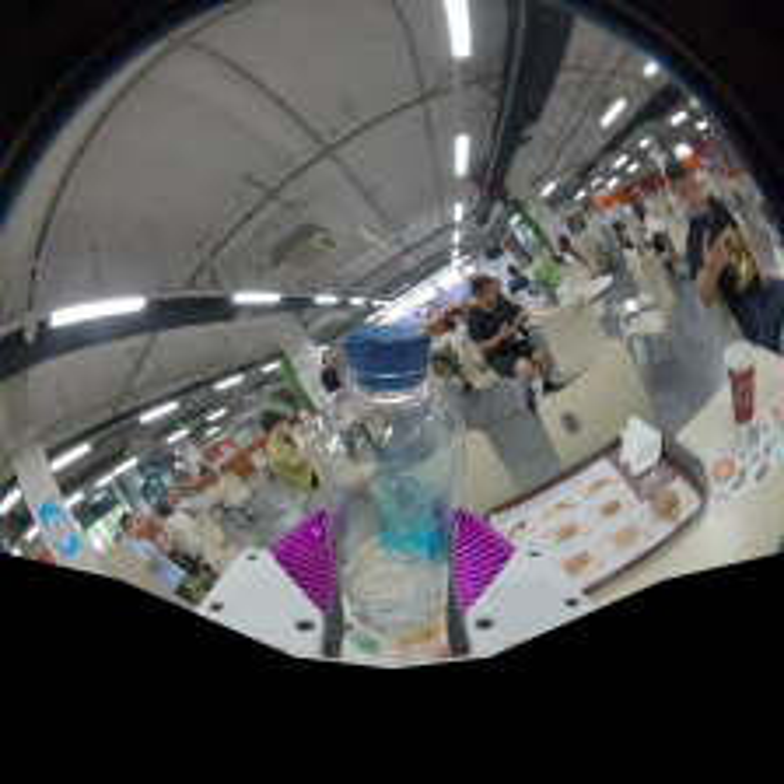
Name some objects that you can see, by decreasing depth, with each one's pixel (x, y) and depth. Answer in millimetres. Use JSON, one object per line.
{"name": "ceiling air conditioner", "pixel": [295, 253], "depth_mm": 3766}
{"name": "beige chair", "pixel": [572, 334], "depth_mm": 1460}
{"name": "beige chair", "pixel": [488, 481], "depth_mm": 727}
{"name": "beige chair", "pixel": [589, 414], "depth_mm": 617}
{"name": "crumpled white napkin", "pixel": [638, 449], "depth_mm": 408}

